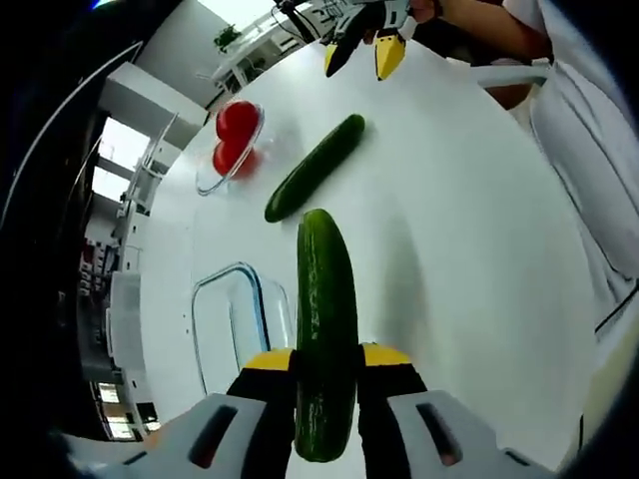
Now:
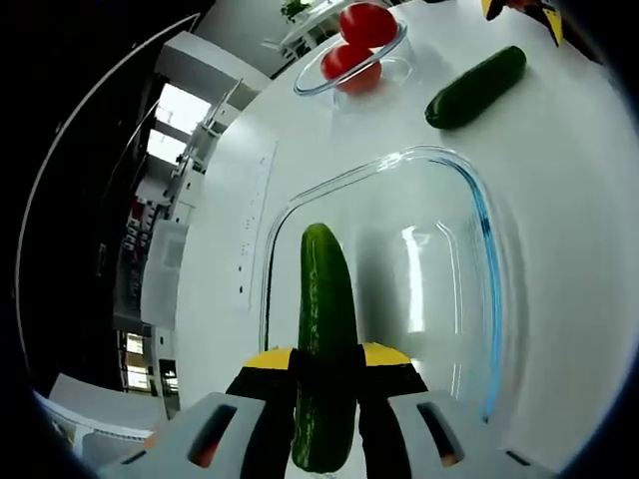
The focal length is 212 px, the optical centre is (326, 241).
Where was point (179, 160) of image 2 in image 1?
[123, 198]
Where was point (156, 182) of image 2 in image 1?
[102, 221]
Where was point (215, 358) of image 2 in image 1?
[181, 387]
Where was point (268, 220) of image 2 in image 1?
[195, 280]
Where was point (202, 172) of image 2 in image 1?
[146, 213]
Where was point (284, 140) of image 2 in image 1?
[200, 211]
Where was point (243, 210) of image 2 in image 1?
[179, 269]
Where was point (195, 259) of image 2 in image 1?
[150, 308]
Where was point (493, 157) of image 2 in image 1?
hidden
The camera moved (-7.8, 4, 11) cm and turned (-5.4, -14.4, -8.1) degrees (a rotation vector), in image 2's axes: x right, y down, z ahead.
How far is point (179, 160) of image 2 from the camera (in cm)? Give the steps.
Match in image 1: (123, 198)
Lens distortion: too large to triangulate
Depth ~ 414.5 cm
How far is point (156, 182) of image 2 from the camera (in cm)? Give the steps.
Match in image 1: (102, 221)
Lens distortion: too large to triangulate
Depth ~ 483.5 cm
